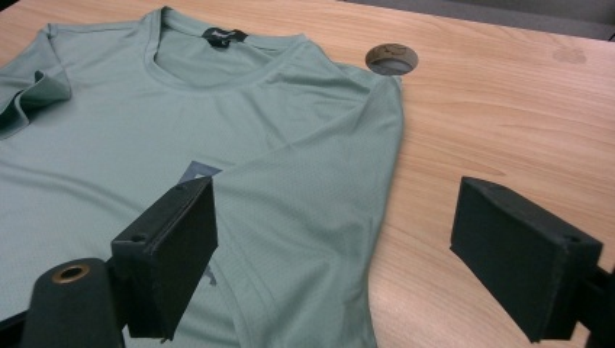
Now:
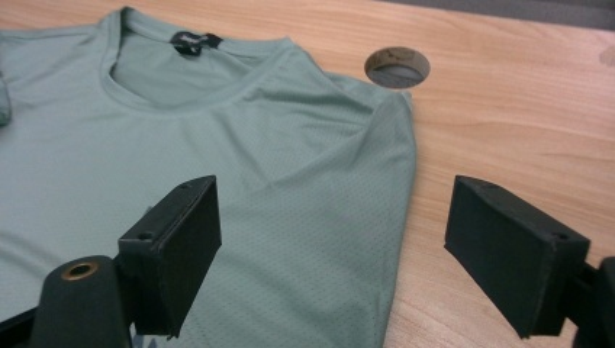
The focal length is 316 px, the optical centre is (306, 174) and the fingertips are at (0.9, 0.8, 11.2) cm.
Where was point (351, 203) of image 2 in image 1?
[352, 157]
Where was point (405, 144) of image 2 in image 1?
[395, 114]
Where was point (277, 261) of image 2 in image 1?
[295, 197]
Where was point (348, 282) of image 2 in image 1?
[350, 210]
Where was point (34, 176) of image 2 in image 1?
[95, 138]
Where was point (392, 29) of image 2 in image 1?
[389, 30]
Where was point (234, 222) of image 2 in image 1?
[261, 171]
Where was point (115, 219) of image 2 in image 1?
[164, 171]
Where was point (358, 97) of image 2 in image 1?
[360, 81]
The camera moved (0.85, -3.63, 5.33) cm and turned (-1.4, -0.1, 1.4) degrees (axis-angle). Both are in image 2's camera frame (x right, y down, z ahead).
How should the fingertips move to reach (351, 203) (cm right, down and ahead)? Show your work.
In image 1: (352, 157)
Lens distortion: small
Corrected for the turn = (352, 157) rotated by (1.4, 0.1, -1.4) degrees = (352, 148)
Parallax in y = 148 - 203 = -55 px
Pixels from centre = 148 - 174 = -26 px
Depth = (focal length * move down - pixels from centre * move ahead) / parallax = (316 * (-3.63) - (-26) * 5.33) / (-55) = (-1147.08 - (-138.58)) / (-55) = -1008.5 / (-55) = 18.3 cm
Right of the camera = (x - centre x) * depth / focal length = (351 - 306) * 18.3 / 316 = 2.6 cm
Down from the camera = (y - centre y) * depth / focal length = (203 - 174) * 18.3 / 316 = 1.7 cm
Offset = (right, down, depth) - fingertips = (2.6, 1.7, 18.3) - (0.9, 0.8, 11.2) = (1.7, 0.9, 7.1) cm
Is that point where the fingertips would close? no
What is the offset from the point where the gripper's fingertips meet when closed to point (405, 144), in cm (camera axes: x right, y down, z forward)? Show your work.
In image 1: (395, 114)
Lens distortion: small
Corrected for the turn = (395, 114) rotated by (1.4, 0.1, -1.4) degrees = (394, 104)
Parallax in y = 104 - 144 = -40 px
Pixels from centre = 104 - 174 = -70 px
Depth = (focal length * move down - pixels from centre * move ahead) / parallax = (316 * (-3.63) - (-70) * 5.33) / (-40) = (-1147.08 - (-373.1)) / (-40) = -773.98 / (-40) = 19.3 cm
Right of the camera = (x - centre x) * depth / focal length = (405 - 306) * 19.3 / 316 = 6.0 cm
Down from the camera = (y - centre y) * depth / focal length = (144 - 174) * 19.3 / 316 = -1.8 cm
Offset = (right, down, depth) - fingertips = (6.0, -1.8, 19.3) - (0.9, 0.8, 11.2) = (5.1, -2.6, 8.1) cm
Is that point where the fingertips would close? no
